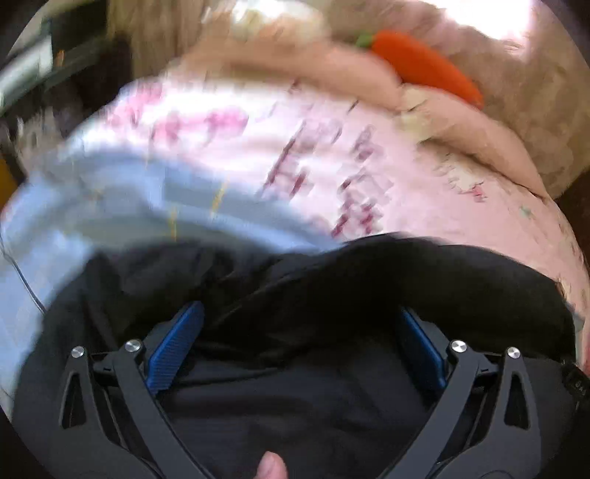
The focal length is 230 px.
Say how far pixel 446,197 is from the large black garment at 332,294. I need it in inches. Number only.
=> 12.4
Check whether the distance from the camera to the large black garment at 332,294 is below 2.1 in. Yes or no?
=> No.
What depth does the camera see pixel 157,192 at in inches? Number only.
=> 7.7
What's the range from the camera to pixel 243,102 in inches? Number only.
=> 14.3
